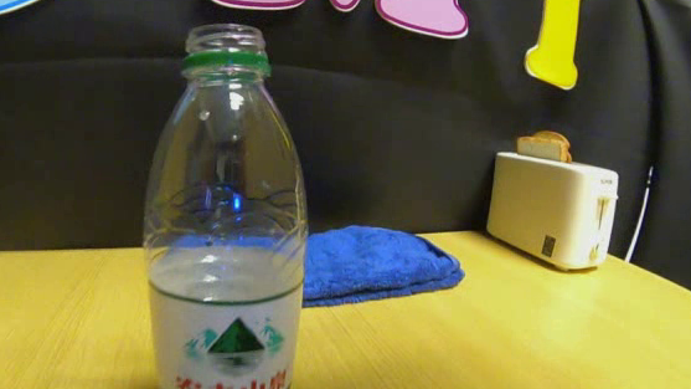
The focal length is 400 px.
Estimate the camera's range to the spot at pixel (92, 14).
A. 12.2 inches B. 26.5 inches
A. 12.2 inches

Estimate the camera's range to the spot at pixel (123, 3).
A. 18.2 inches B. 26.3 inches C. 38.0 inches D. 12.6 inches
D. 12.6 inches

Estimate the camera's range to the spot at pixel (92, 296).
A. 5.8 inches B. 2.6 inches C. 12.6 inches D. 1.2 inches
C. 12.6 inches

